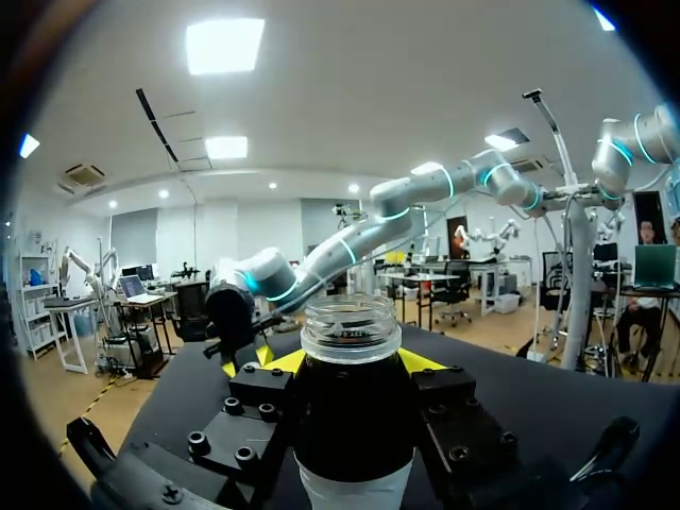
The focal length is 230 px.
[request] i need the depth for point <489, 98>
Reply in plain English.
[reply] I'd estimate 1.5 m.
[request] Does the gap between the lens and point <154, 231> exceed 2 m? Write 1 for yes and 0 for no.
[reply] 1
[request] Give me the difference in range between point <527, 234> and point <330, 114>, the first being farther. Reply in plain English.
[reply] Point <527, 234> sits 2.0 m further back.
